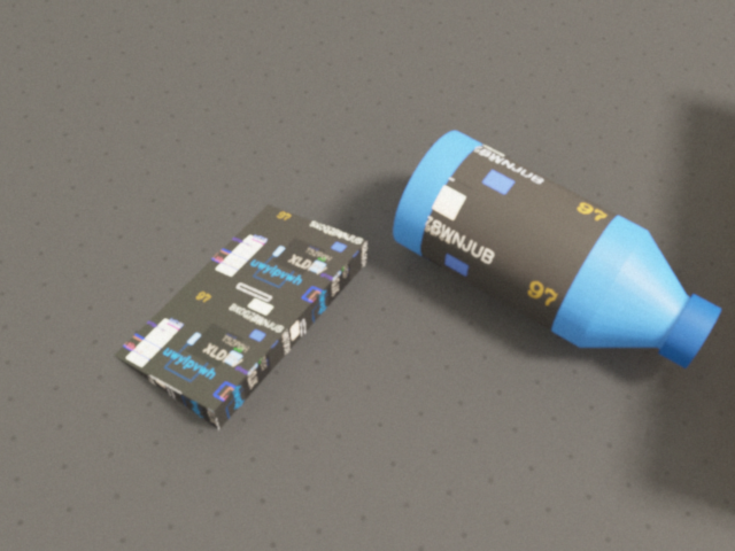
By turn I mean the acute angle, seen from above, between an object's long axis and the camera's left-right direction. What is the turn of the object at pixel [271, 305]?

54 deg

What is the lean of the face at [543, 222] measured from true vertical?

75 deg

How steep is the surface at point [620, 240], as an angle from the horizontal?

5 deg

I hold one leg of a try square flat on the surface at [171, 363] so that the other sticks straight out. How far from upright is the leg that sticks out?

17 deg

